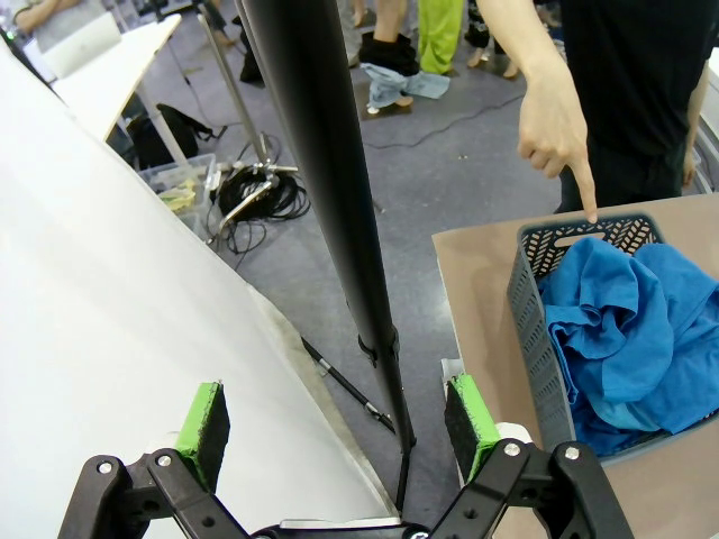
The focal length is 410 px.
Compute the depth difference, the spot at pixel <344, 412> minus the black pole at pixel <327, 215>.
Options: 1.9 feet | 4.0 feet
4.0 feet
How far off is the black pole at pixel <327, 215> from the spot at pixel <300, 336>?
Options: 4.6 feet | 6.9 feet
4.6 feet
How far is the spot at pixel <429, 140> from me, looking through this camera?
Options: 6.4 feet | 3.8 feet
6.4 feet
